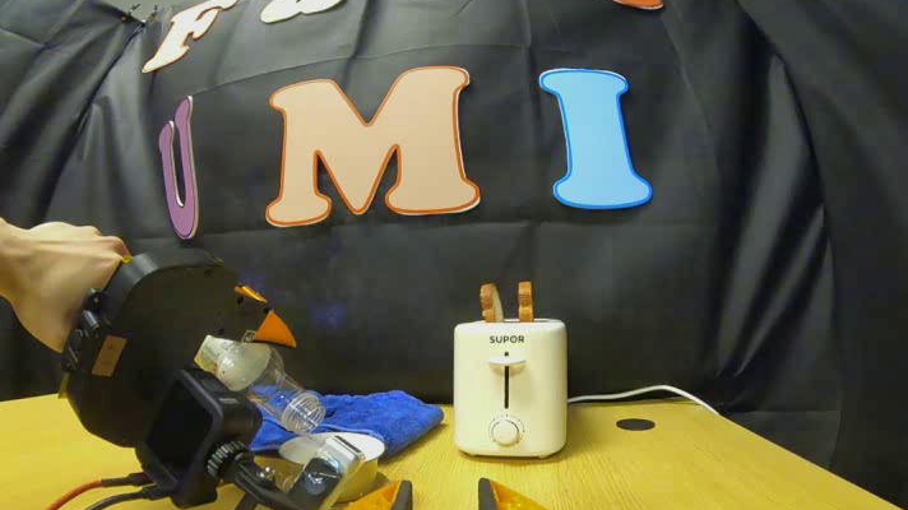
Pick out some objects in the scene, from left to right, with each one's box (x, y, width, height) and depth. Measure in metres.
- purple letter U: [158, 96, 41, 144], 0.680 m
- blue cloth: [251, 390, 193, 68], 0.484 m
- orange letter M: [265, 66, 215, 161], 0.631 m
- white toaster: [453, 319, 115, 139], 0.418 m
- blue letter I: [539, 69, 113, 140], 0.597 m

